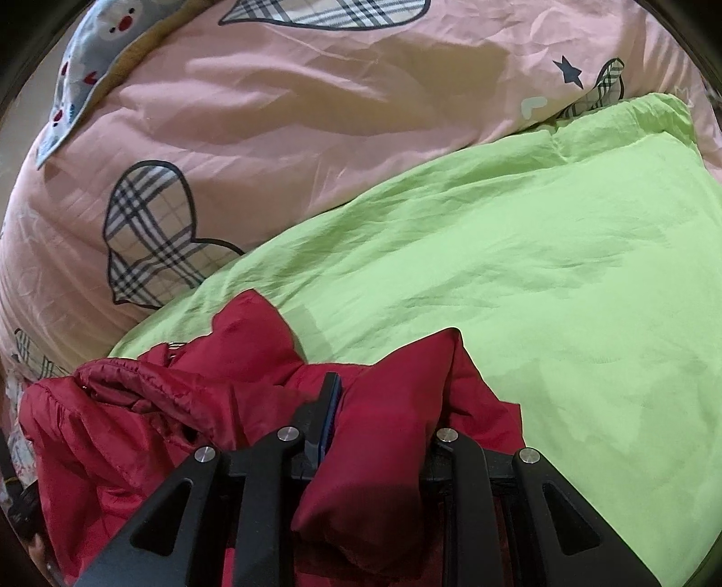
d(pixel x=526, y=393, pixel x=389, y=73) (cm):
25.9
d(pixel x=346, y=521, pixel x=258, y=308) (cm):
17.1
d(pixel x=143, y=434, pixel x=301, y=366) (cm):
13.4
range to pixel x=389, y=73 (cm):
17.3
